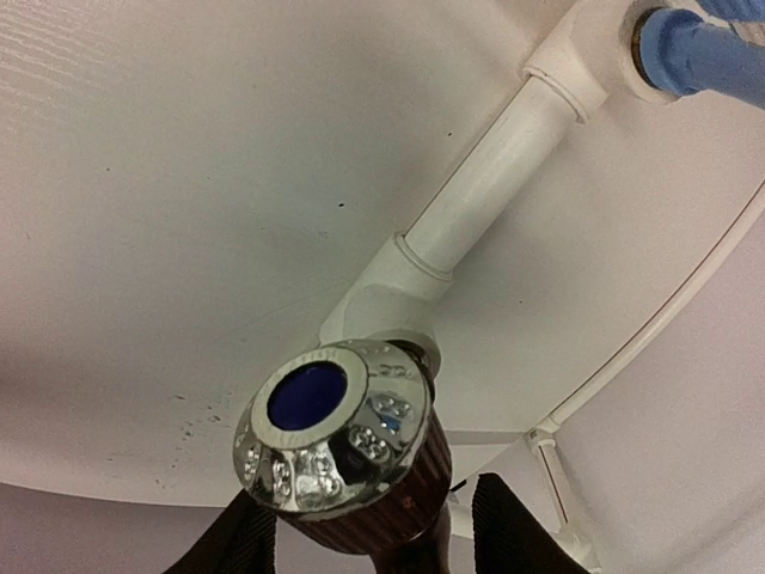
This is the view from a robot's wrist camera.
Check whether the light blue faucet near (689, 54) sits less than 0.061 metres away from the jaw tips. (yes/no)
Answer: No.
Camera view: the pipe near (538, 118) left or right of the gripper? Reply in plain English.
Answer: Looks like right.
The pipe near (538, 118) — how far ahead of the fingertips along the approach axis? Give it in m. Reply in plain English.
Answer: Estimated 0.090 metres.
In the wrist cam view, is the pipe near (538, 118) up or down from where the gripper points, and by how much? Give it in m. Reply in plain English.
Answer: Offset is 0.083 metres up.
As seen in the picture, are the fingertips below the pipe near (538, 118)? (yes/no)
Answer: Yes.
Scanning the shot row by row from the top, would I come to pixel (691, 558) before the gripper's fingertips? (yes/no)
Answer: No.
